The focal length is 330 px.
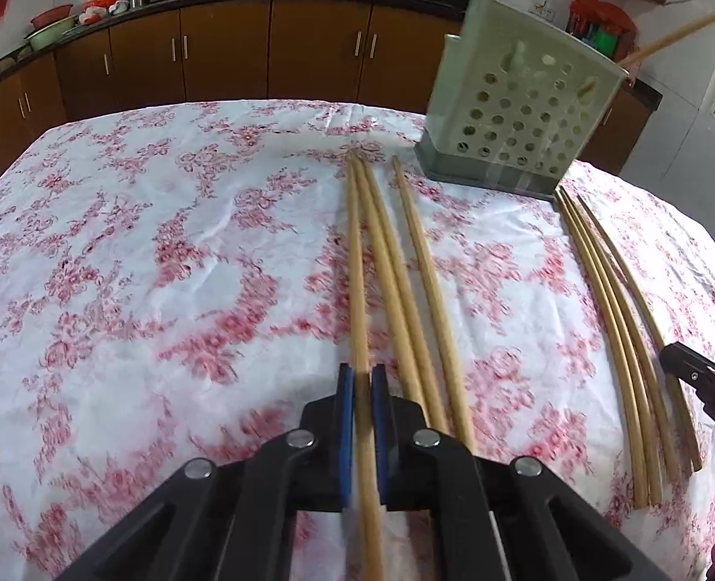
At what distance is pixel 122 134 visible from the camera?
23.6 centimetres

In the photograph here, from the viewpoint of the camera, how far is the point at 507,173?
0.755 feet

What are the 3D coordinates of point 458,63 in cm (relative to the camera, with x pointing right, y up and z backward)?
(6.5, 14.8, -16.9)

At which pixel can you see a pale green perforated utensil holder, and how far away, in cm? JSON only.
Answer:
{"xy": [518, 111], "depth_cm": 18.4}

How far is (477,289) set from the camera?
16.9cm

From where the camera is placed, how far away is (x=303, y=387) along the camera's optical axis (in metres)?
0.12

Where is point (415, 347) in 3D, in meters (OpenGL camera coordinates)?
(0.026, -0.025, -0.141)

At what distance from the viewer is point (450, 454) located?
0.07m

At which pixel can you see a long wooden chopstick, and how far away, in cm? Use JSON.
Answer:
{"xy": [357, 266], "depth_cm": 16.3}

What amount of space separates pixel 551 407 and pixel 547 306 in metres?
0.06

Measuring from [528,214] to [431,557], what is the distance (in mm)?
235

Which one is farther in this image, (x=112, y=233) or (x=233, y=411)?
(x=112, y=233)

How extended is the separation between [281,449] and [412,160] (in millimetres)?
235

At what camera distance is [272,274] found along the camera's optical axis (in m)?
0.16

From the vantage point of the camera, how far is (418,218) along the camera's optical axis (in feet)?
0.66

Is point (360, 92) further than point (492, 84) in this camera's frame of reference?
Yes

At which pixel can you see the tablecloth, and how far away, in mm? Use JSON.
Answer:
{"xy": [148, 266], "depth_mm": 148}

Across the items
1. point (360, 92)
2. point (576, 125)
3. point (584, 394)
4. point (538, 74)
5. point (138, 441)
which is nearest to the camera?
point (138, 441)

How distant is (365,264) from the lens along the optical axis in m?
0.17

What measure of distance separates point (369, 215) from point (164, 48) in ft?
4.69
